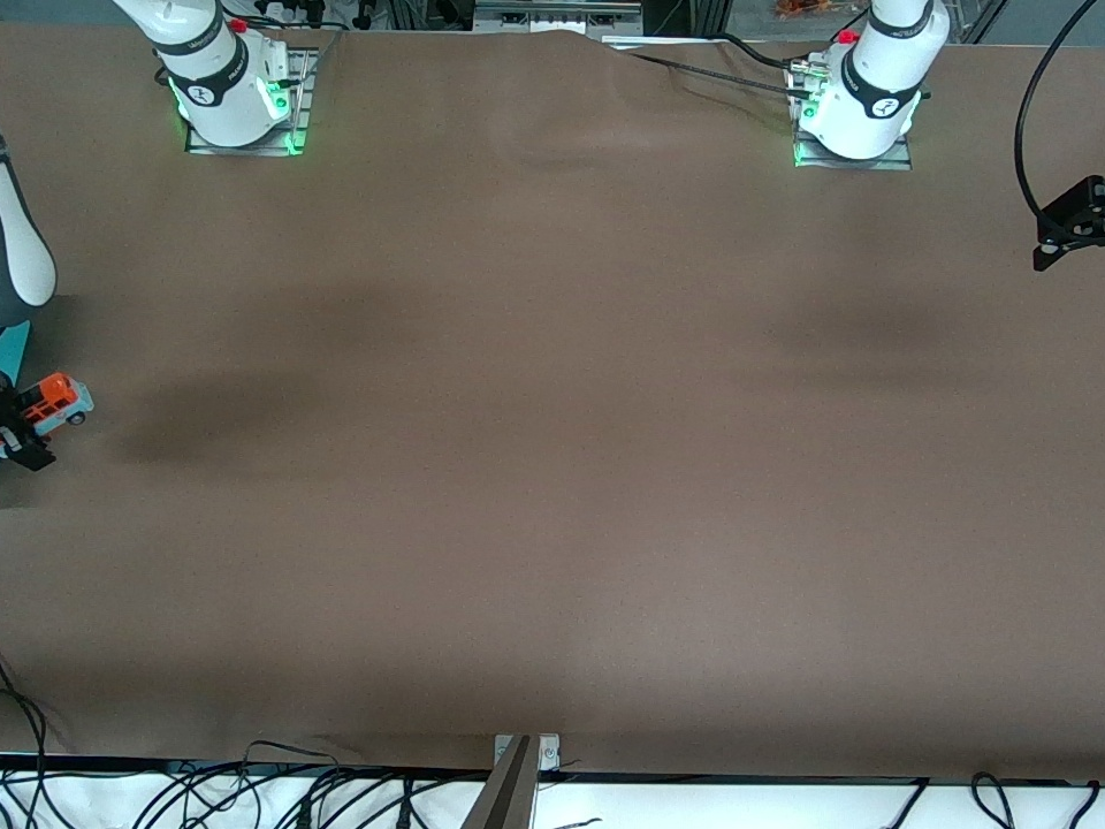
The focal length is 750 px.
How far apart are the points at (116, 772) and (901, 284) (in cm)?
130.5
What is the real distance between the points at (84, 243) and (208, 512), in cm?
51.1
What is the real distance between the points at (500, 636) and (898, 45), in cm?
98.1
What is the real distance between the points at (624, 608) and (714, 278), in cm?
52.7
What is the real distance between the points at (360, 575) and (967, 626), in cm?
82.3
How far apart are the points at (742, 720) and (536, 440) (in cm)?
46.3
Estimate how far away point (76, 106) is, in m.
1.28
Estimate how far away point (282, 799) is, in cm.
95.0
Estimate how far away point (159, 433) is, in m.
1.10
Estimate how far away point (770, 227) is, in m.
1.20
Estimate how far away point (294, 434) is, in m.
1.09
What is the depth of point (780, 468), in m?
1.07
